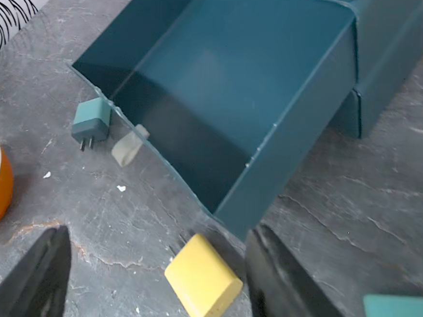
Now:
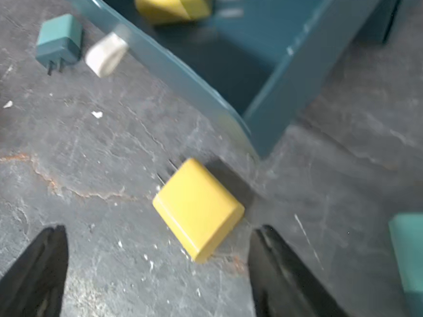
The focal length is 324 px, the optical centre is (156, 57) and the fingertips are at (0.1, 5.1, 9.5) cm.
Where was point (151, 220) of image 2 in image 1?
[164, 289]
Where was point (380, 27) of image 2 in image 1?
[353, 125]
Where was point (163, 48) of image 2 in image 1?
[160, 155]
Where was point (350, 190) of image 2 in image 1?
[333, 270]
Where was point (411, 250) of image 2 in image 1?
out of view
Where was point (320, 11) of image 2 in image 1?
[269, 136]
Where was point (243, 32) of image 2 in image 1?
[232, 130]
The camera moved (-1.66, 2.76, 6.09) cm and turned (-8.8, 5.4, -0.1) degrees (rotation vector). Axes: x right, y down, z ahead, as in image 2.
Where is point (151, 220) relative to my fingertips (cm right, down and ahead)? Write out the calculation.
In image 1: (164, 289)
Lens distortion: small
Without the rotation = (164, 289) rotated by (8.8, -5.4, 0.1) degrees = (134, 221)
Parallax in x = 134 − 151 = -17 px
Pixels from centre = 134 − 156 = -22 px
Depth = (focal length × move right − pixels from centre × move ahead) / parallax = (324 × (-1.66) − (-22) × 6.09) / (-17) = (-537.84 − (-133.98)) / (-17) = -403.86 / (-17) = 23.8 cm
Right of the camera ≈ -0.4 cm
Down from the camera ≈ 11.2 cm
Offset = (right, down, depth) − fingertips = (-0.4, 11.2, 23.8) − (0.1, 5.1, 9.5) = (-0.5, 6.1, 14.3) cm
Between the fingers? no
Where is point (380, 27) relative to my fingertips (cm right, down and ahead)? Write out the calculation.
In image 1: (353, 125)
Lens distortion: small
Without the rotation = (353, 125) rotated by (8.8, -5.4, 0.1) degrees = (310, 72)
Parallax in x = 310 − 380 = -70 px
Pixels from centre = 310 − 156 = 154 px
Depth = (focal length × move right − pixels from centre × move ahead) / parallax = (324 × (-1.66) − 154 × 6.09) / (-70) = (-537.84 − 937.86) / (-70) = -1475.7 / (-70) = 21.1 cm
Right of the camera ≈ 14.6 cm
Down from the camera ≈ -1.8 cm
Offset = (right, down, depth) − fingertips = (14.6, -1.8, 21.1) − (0.1, 5.1, 9.5) = (14.5, -6.9, 11.6) cm
Between the fingers? no
